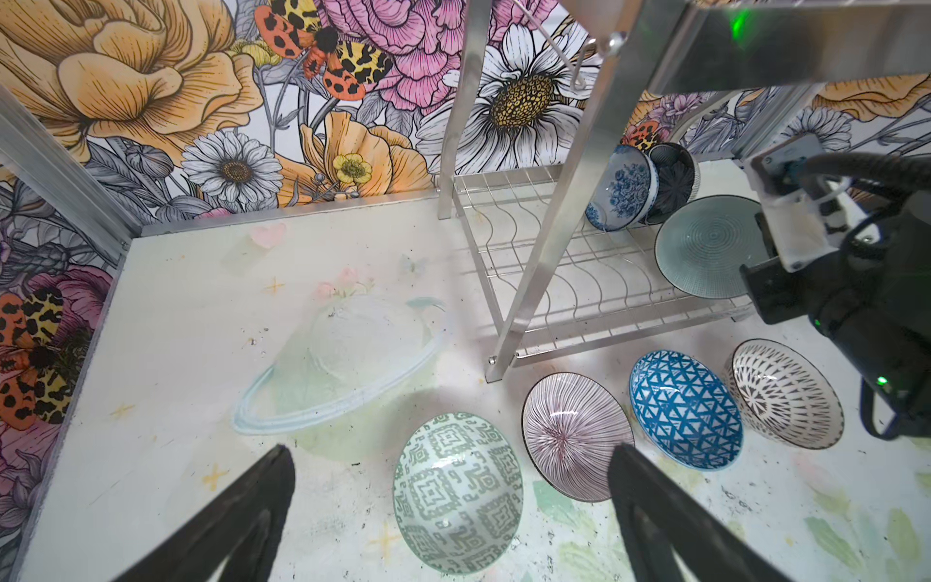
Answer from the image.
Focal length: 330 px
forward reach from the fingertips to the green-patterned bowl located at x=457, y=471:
16.2 centimeters.
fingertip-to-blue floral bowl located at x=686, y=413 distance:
40.6 centimeters.
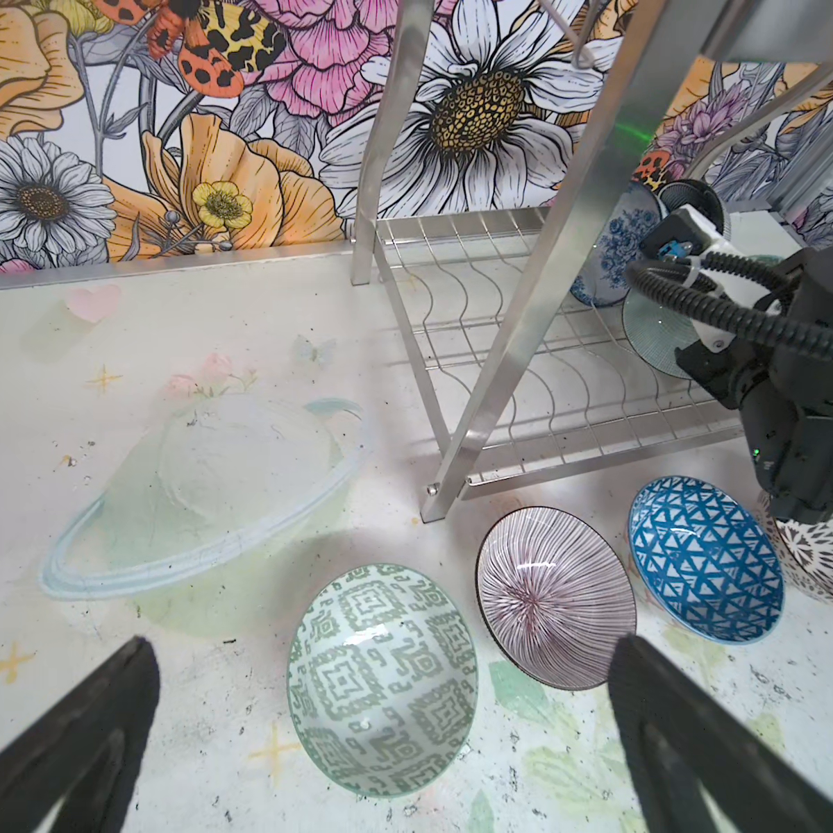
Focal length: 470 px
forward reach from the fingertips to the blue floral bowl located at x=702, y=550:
23.1 centimeters.
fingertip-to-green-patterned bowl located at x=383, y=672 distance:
27.0 centimeters.
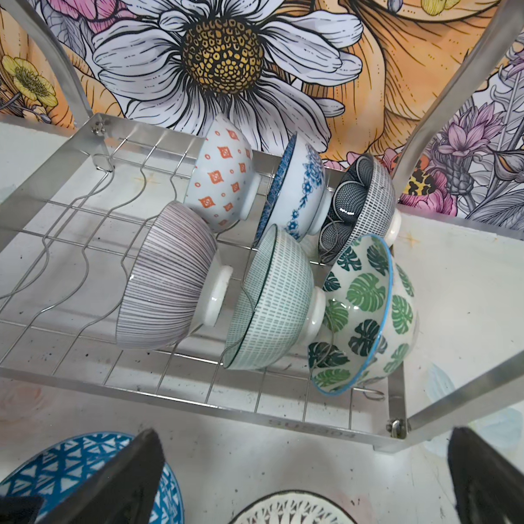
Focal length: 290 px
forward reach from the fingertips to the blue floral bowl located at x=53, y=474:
4.4 centimeters.
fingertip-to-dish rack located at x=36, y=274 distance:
35.1 centimeters.
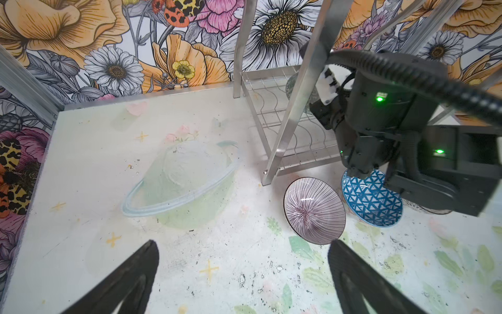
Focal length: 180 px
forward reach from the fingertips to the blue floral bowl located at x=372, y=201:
23.1 centimeters.
